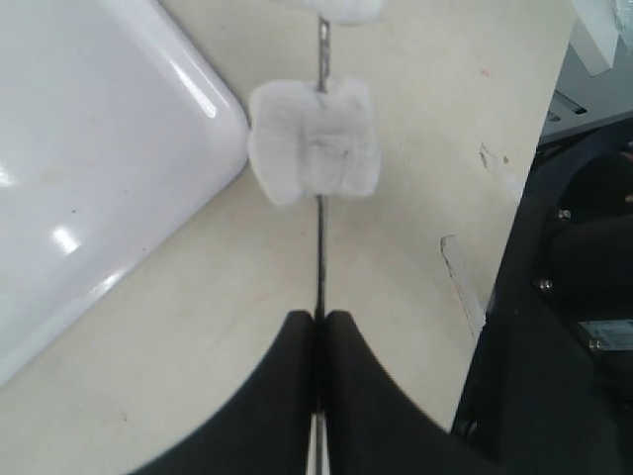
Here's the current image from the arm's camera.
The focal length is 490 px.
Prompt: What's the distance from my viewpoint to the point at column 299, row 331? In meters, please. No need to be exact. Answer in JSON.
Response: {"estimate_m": 0.10}

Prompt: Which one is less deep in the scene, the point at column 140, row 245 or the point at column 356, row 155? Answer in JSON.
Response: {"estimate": "point at column 356, row 155"}

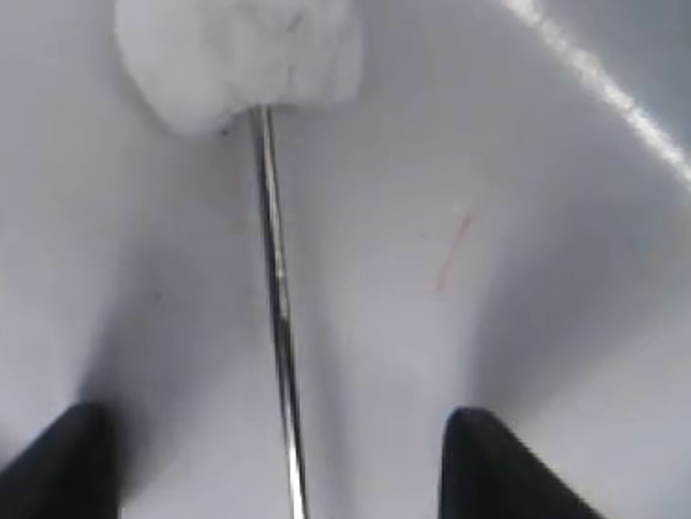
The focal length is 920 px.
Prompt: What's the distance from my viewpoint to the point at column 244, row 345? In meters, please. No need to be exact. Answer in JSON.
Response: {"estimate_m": 0.12}

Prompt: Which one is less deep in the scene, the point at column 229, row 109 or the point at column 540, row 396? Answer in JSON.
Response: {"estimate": "point at column 229, row 109"}

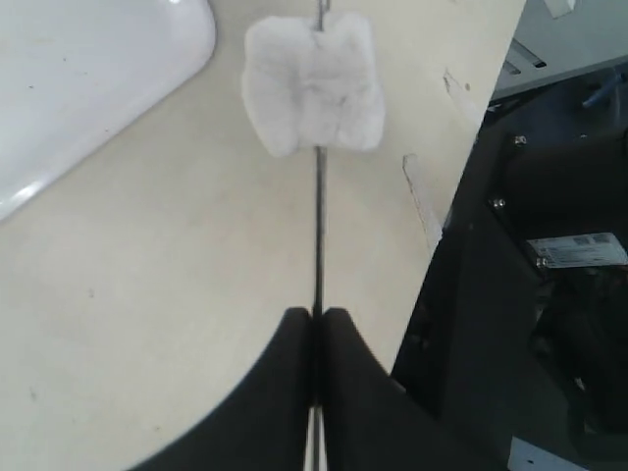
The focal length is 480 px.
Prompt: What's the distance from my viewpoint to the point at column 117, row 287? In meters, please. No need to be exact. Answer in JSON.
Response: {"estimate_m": 0.20}

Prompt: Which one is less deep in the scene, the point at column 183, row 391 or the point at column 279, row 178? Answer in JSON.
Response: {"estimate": "point at column 183, row 391"}

